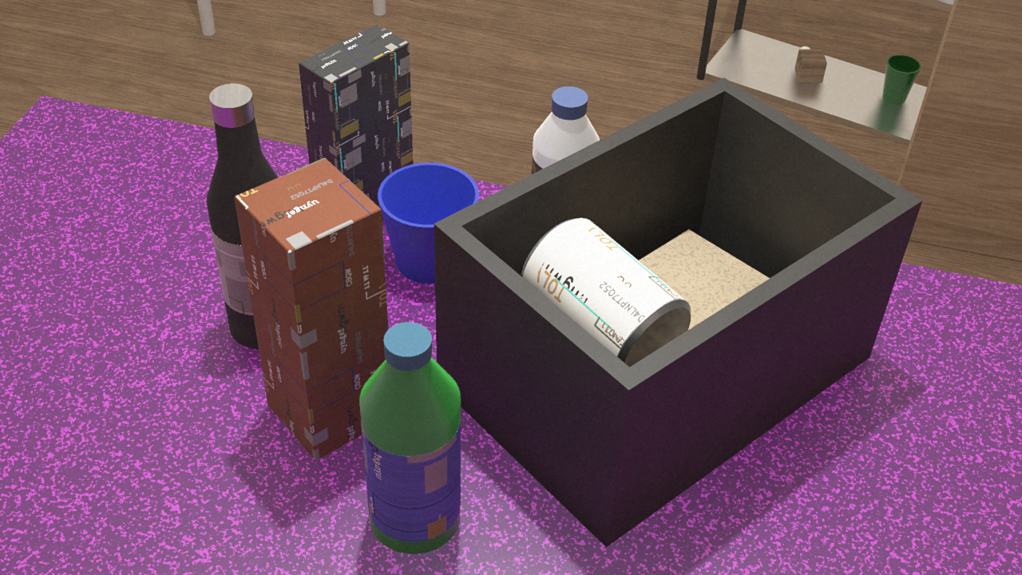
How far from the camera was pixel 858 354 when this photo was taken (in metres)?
1.010

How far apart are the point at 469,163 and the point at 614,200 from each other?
1.442 meters

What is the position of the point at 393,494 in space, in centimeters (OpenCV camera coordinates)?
(-7.9, 14.0, 83.5)

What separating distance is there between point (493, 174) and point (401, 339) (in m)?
1.636

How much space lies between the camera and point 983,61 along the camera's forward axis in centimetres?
200.8

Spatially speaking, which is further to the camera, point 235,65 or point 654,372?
point 235,65

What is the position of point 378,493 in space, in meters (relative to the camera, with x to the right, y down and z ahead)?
(-0.090, 0.140, 0.844)

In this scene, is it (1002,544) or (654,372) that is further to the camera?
(1002,544)

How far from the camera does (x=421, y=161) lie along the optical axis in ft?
7.917

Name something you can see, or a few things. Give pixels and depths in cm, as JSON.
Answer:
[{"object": "box", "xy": [360, 107], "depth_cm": 103.5}]

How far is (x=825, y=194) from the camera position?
38.19 inches

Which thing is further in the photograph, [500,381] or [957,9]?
[957,9]

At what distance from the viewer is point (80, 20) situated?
8.990 ft

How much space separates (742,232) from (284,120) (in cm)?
159.6

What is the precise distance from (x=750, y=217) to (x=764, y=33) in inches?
72.60

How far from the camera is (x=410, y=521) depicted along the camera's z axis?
0.852 meters

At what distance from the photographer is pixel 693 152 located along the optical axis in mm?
1031

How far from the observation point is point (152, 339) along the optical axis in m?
1.023
